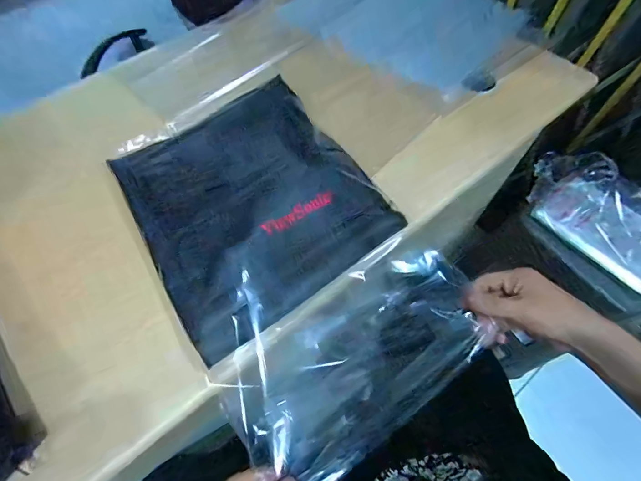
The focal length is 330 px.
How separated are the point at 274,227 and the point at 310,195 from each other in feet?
0.18

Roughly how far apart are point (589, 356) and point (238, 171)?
425mm

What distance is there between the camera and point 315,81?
0.63 metres

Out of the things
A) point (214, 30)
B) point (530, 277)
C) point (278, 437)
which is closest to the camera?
point (278, 437)

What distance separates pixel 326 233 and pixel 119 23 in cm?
102.4

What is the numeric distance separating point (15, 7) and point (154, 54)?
59.6 centimetres

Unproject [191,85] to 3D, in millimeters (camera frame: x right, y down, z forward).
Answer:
(-233, -279, 586)

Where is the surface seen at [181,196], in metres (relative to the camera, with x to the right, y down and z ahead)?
(-0.169, -0.054, 0.397)

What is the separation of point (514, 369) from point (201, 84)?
0.76 meters

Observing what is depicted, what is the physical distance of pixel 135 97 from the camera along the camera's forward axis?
1.771 ft

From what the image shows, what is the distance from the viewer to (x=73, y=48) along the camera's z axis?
3.036ft

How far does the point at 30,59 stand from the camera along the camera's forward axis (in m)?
0.88

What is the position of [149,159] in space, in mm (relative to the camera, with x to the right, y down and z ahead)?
(-225, -107, 428)

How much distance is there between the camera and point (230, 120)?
446 millimetres

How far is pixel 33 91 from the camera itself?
0.94 metres

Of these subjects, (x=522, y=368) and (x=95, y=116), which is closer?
(x=95, y=116)

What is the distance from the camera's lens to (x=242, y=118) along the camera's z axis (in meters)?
0.44

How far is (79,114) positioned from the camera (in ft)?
1.62

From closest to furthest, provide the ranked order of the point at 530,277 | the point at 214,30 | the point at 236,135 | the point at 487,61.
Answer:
the point at 530,277, the point at 236,135, the point at 487,61, the point at 214,30

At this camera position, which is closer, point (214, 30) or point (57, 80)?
point (214, 30)

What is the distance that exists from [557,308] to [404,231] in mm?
168

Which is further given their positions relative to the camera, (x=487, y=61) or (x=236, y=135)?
(x=487, y=61)

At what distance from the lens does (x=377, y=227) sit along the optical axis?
37.7 cm
